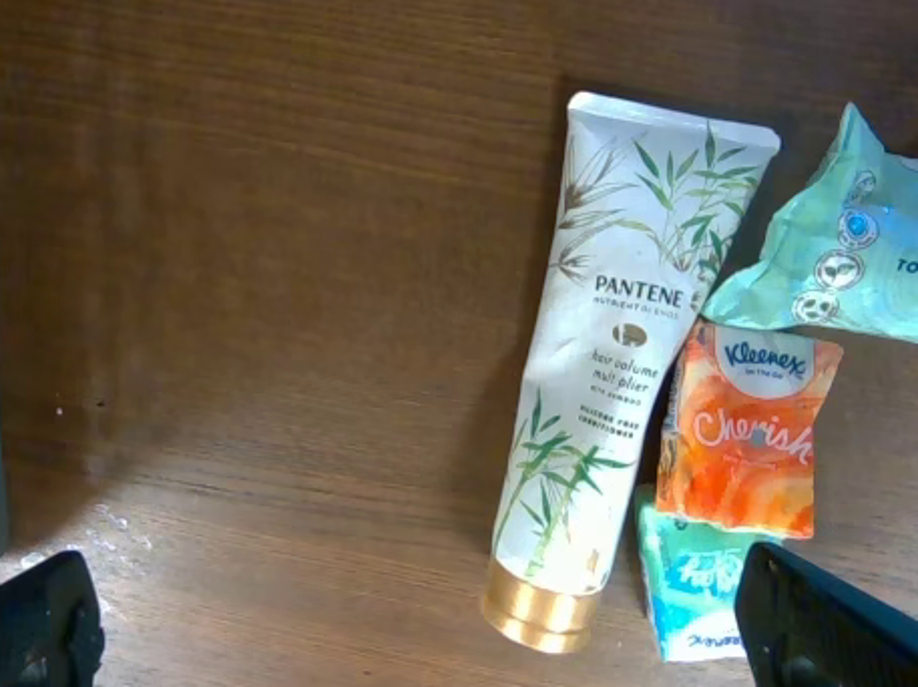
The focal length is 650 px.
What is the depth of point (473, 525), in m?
0.30
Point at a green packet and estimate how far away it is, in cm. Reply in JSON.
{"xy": [912, 250], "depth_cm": 20.9}
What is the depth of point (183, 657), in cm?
34.3
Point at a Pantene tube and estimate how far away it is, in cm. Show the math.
Location: (663, 167)
Edge pixels: (570, 650), (676, 114)
Size in pixels = √((676 − 570)² + (650 − 114)²) = 546 px
Actual size ≈ 21.1 cm
Depth = focal length × actual size / size in pixels = 650 × 21.1 / 546 = 25.1 cm
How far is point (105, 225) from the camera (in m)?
0.29
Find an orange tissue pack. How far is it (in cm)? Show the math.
Location: (752, 378)
Edge pixels: (730, 529), (762, 331)
Size in pixels = √((762 − 730)² + (529 − 331)²) = 201 px
Actual size ≈ 7.4 cm
Depth = focal length × actual size / size in pixels = 650 × 7.4 / 201 = 23.9 cm
